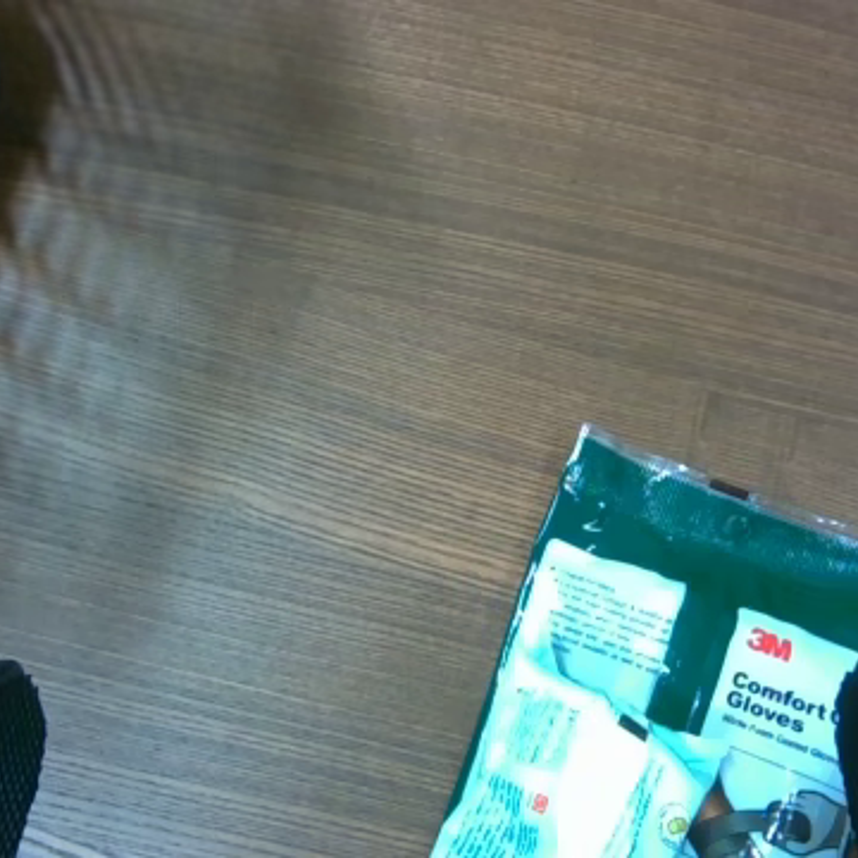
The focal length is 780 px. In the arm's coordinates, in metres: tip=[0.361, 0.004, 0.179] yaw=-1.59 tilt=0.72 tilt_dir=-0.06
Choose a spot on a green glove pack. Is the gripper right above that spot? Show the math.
Green glove pack: at (706, 604)
Where the gripper would land: (425, 662)
Offset right in the image ≈ 0.100 m
Offset up in the image ≈ 0.020 m
Image right, in the arm's axes = (cos(yaw), sin(yaw)) = (cos(-1.59), sin(-1.59)) = (-0.019, -1.000)
Image up, in the arm's axes = (-sin(yaw), cos(yaw)) = (1.000, -0.019)
Move = offset right × image right + offset up × image up = 0.100 × (-0.019, -1.000) + 0.020 × (1.000, -0.019) = (0.018, -0.100) m
Goal = tip + move = (0.361, 0.004) + (0.018, -0.100) = (0.379, -0.096) m
Distance to move = √(0.018² + (-0.100)²) = 0.102 m
Lined up (within 0.02 m)? 0.102 ≥ 0.02, so no
